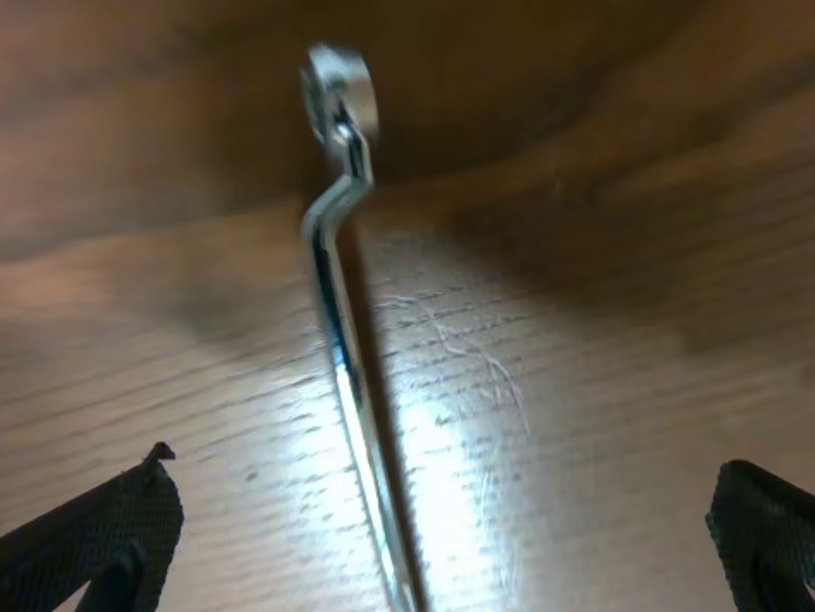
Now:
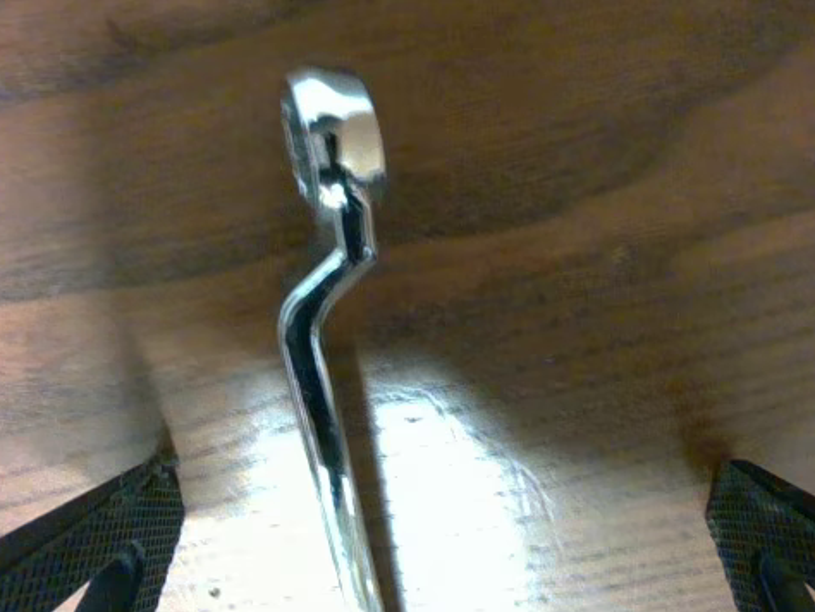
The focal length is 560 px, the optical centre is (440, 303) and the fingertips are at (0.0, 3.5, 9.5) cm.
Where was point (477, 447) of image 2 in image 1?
[458, 346]
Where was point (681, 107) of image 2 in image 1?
[600, 71]
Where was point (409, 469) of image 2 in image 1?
[405, 365]
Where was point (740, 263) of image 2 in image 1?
[652, 191]
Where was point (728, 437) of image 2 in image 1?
[658, 332]
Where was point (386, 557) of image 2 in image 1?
[392, 443]
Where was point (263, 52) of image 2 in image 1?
[287, 38]
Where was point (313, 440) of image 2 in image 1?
[332, 340]
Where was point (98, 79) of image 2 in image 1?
[167, 65]
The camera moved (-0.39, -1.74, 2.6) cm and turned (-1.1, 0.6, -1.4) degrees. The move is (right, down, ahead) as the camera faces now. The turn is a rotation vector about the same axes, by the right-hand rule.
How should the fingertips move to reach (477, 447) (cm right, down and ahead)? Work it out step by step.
Same point in image 1: (458, 346)
Lens distortion: small
Corrected for the turn = (458, 346) rotated by (1.1, -0.6, 1.4) degrees = (451, 336)
Parallax in y = 336 - 447 = -111 px
Pixels from centre = 336 - 303 = 33 px
Depth = (focal length * move down - pixels from centre * move ahead) / parallax = (560 * (-1.74) - 33 * 2.6) / (-111) = (-974.4 - 85.8) / (-111) = -1060.2 / (-111) = 9.6 cm
Right of the camera = (x - centre x) * depth / focal length = (477 - 440) * 9.6 / 560 = 0.6 cm
Down from the camera = (y - centre y) * depth / focal length = (447 - 303) * 9.6 / 560 = 2.5 cm
From the fingertips = (right, down, depth) - fingertips = (0.6, 2.5, 9.6) - (0.0, 3.5, 9.5) = (0.6, -1.0, 0.1) cm
If I closed now, would that point be between the fingertips? yes
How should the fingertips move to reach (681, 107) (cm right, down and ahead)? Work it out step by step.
Same point in image 1: (600, 71)
Lens distortion: small
Corrected for the turn = (600, 71) rotated by (1.1, -0.6, 1.4) degrees = (601, 63)
Parallax in x = 601 - 681 = -80 px
Pixels from centre = 601 - 440 = 161 px
Depth = (focal length * move right - pixels from centre * move ahead) / parallax = (560 * (-0.39) - 161 * 2.6) / (-80) = (-218.4 - 418.6) / (-80) = -637 / (-80) = 8.0 cm
Right of the camera = (x - centre x) * depth / focal length = (681 - 440) * 8.0 / 560 = 3.4 cm
Down from the camera = (y - centre y) * depth / focal length = (107 - 303) * 8.0 / 560 = -2.8 cm
From the fingertips = (right, down, depth) - fingertips = (3.4, -2.8, 8.0) - (0.0, 3.5, 9.5) = (3.4, -6.3, -1.5) cm
If I closed now, would that point be between the fingertips? no
